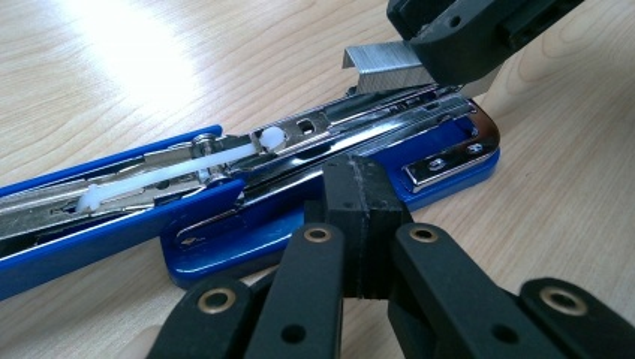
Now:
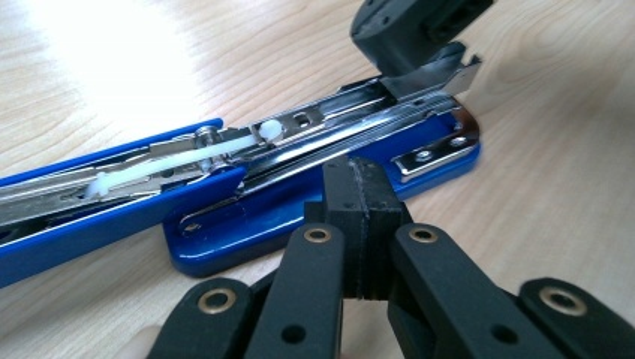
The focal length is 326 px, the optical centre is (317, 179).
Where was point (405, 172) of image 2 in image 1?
[416, 182]
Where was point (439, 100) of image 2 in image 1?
[455, 104]
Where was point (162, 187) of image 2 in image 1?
[155, 201]
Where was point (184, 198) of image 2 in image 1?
[181, 211]
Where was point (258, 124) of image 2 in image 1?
[259, 132]
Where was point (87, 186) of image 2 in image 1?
[79, 198]
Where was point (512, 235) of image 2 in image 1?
[533, 250]
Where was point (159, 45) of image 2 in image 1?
[163, 45]
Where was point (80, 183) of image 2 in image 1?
[71, 195]
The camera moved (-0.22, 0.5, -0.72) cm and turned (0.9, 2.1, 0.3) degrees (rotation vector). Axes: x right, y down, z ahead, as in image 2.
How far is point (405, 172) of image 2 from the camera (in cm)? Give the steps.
In image 1: (416, 182)
Lens distortion: small
Corrected for the turn = (416, 182) rotated by (-0.9, -2.1, -0.3) degrees = (403, 187)
Shift in y = 187 - 172 = 15 px
Pixels from centre = 187 - 179 = 8 px
Depth = (focal length · move down - pixels from centre · move ahead) / shift = (326 · 0.5 - 8 · (-0.72)) / 15 = (163 - (-5.76)) / 15 = 168.76 / 15 = 11.3 cm
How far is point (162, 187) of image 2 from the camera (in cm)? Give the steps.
In image 1: (155, 201)
Lens distortion: small
Corrected for the turn = (155, 201) rotated by (-0.9, -2.1, -0.3) degrees = (140, 208)
Shift in x = 140 - 162 = -22 px
Pixels from centre = 140 - 317 = -177 px
Depth = (focal length · move right - pixels from centre · move ahead) / shift = (326 · (-0.22) - (-177) · (-0.72)) / (-22) = (-71.72 - 127.44) / (-22) = -199.16 / (-22) = 9.1 cm
